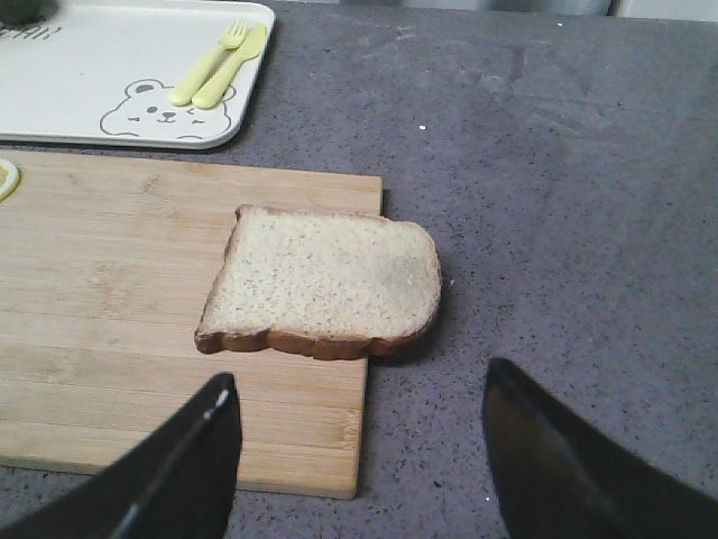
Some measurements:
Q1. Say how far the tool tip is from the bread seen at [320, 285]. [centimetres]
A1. 21.7 cm.

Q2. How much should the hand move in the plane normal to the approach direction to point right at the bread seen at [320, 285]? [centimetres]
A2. Left by 2.6 cm, down by 6.2 cm.

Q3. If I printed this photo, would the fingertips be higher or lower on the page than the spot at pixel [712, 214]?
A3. Lower.

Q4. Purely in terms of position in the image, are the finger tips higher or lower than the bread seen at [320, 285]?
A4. Lower.

